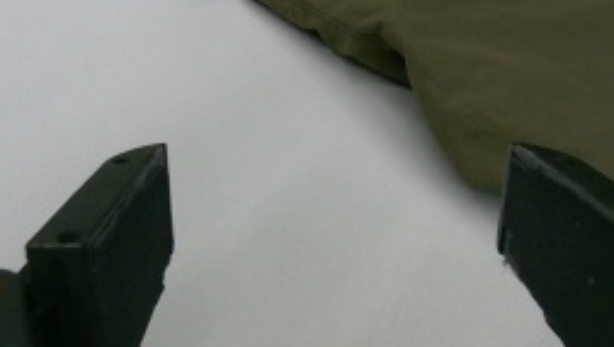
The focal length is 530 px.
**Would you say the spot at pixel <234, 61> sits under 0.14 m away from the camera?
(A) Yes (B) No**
B

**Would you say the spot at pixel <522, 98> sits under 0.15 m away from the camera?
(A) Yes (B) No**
B

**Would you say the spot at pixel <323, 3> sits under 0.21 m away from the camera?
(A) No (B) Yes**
A

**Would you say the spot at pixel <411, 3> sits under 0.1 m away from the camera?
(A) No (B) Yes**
A

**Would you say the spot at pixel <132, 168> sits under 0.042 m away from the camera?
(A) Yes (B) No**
B

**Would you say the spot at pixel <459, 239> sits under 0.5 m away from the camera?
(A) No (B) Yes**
B

